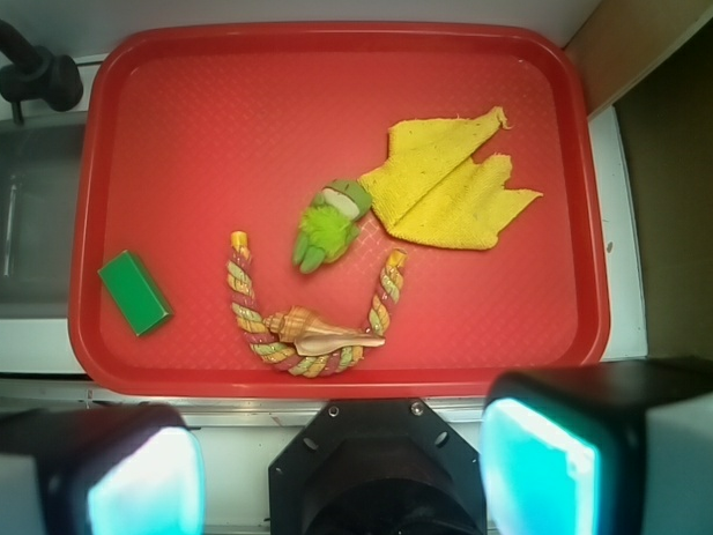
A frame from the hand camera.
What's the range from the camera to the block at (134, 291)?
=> ~273 mm
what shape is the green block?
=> it's a rectangular box shape.
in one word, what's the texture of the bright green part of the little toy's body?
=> fuzzy
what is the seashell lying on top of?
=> the twisted rope
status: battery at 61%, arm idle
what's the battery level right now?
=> 61%
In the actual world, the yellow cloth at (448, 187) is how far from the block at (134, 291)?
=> ~250 mm
